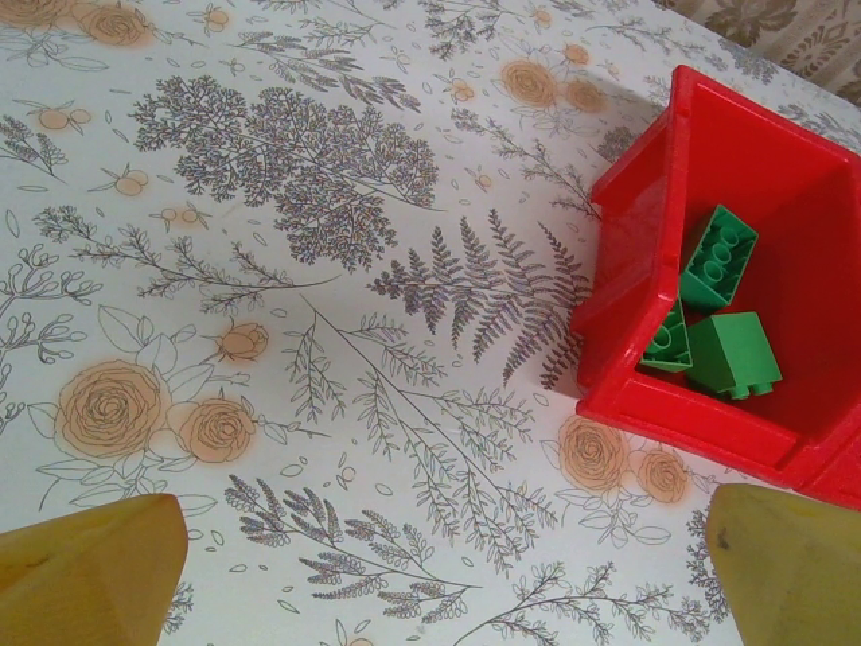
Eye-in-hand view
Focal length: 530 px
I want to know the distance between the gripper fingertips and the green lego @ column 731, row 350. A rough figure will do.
23cm away.
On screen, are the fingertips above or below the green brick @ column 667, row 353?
In the image, the fingertips are below the green brick @ column 667, row 353.
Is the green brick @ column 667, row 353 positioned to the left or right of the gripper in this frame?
For the green brick @ column 667, row 353, it's right.
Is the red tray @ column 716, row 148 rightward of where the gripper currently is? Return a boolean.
true
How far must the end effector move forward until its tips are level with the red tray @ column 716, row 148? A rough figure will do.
Roughly 24cm.
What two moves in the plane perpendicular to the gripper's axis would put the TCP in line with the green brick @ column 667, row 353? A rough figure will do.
Shift 12cm right and 6cm down.
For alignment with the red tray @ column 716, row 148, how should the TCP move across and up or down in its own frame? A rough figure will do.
It's 15cm right and 3cm up.
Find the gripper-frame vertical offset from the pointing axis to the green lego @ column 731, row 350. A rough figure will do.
Go 6cm down.
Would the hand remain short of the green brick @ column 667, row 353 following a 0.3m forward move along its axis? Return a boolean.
false
